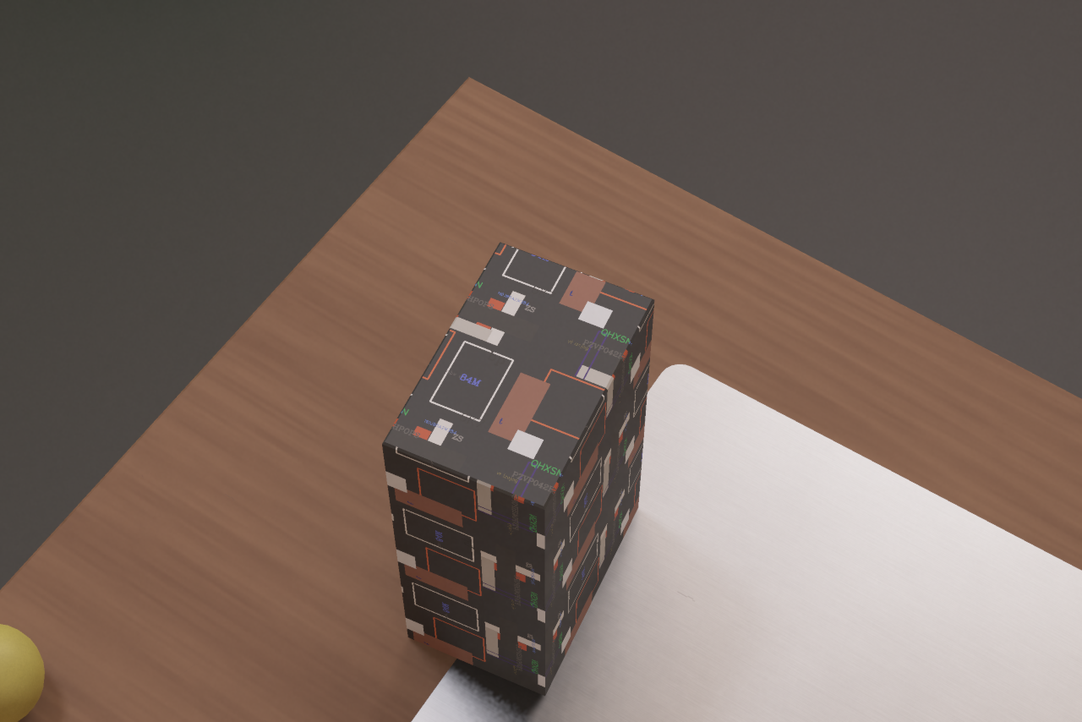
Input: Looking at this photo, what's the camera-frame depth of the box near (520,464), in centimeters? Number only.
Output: 71.3
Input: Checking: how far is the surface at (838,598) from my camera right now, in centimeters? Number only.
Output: 86.3
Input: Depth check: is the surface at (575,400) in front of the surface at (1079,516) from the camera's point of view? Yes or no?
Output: yes
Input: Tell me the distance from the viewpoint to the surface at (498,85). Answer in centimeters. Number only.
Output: 185.0
